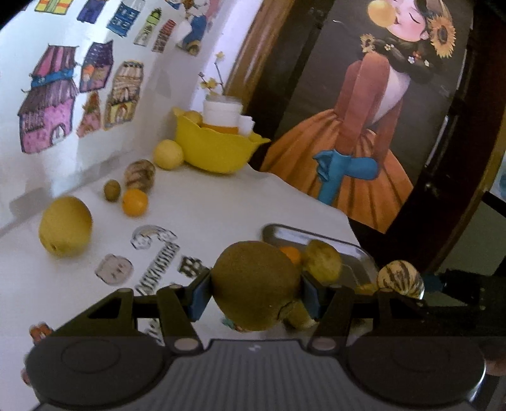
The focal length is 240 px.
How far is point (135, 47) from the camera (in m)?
0.230
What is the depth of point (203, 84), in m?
0.457
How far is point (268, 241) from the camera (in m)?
0.329
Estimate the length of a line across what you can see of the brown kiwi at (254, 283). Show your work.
Physical span ≈ 5.0 cm
Edge pixels: (224, 314), (284, 254)
Apparent span = √((284 − 224)² + (314 − 254)²) = 85 px
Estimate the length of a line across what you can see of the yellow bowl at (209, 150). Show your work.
Physical span ≈ 16.3 cm
Edge pixels: (175, 138), (251, 157)
Apparent span = √((251 − 175)² + (157 − 138)²) = 78 px
